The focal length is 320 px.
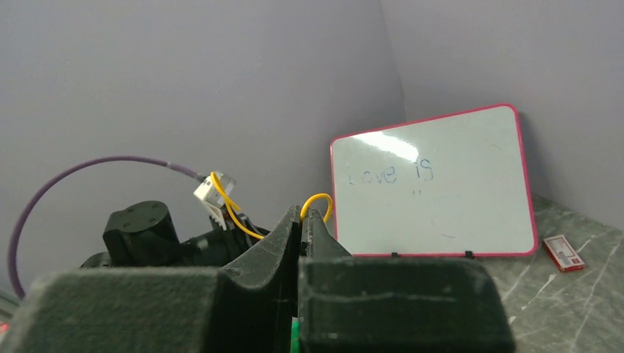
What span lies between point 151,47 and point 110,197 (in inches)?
12.21

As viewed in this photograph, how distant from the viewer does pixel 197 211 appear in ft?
2.47

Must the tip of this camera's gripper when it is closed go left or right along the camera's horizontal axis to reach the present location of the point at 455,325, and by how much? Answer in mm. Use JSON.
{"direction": "right", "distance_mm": 19}

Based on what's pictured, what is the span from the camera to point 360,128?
0.91 m

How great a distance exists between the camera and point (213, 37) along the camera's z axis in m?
0.63

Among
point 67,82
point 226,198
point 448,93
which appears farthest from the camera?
point 448,93

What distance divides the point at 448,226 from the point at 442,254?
6.1cm

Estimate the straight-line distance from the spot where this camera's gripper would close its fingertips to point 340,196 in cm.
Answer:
65.7

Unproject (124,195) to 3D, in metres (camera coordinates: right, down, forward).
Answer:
(-0.401, 0.042, 0.658)

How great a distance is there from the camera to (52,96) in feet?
1.77

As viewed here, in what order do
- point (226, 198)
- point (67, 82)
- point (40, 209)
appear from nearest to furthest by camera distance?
point (226, 198) < point (67, 82) < point (40, 209)

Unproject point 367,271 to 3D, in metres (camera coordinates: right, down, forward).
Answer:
(0.005, 0.010, 0.033)

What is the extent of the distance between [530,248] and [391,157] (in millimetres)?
327

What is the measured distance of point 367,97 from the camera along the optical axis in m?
0.88

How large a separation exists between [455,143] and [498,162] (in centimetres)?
9.0

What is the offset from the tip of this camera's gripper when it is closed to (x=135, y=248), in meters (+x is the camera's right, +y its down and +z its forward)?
(-0.198, 0.063, 0.204)

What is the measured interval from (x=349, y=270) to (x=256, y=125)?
740 mm

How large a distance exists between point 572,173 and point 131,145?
87.7 cm

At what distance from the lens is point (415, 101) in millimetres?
913

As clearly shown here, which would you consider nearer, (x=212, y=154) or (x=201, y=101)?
(x=201, y=101)

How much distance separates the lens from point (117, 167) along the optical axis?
631 mm

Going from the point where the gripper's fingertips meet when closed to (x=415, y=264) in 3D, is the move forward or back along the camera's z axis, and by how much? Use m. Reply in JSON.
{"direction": "back", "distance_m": 0.115}

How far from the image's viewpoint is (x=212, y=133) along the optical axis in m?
0.70

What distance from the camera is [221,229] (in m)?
0.43

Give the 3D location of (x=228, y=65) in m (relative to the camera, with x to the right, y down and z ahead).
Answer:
(-0.187, -0.230, 0.665)

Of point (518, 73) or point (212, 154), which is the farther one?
point (212, 154)
